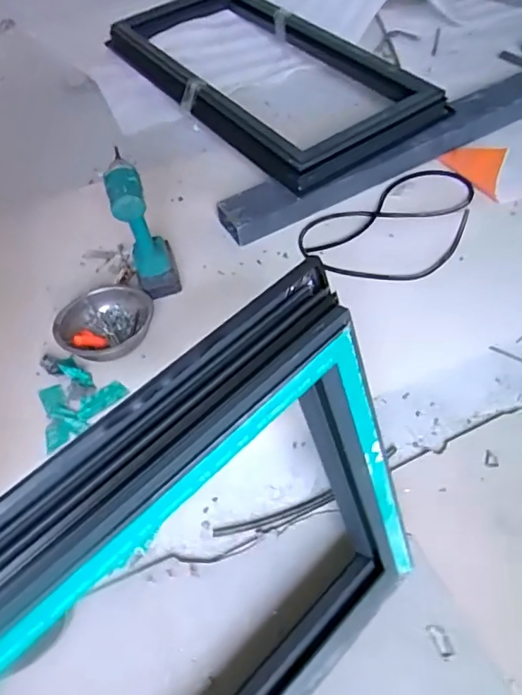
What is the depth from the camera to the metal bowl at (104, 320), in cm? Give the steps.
Edges: (53, 322), (150, 322)
Actual size across the line of sight ≈ 18.5 cm
Apparent size = 150 - 53 = 97 px
Focal length ≈ 540 px
Distance = focal length × actual size / apparent size = 540 × 18.5 / 97 = 103.0 cm
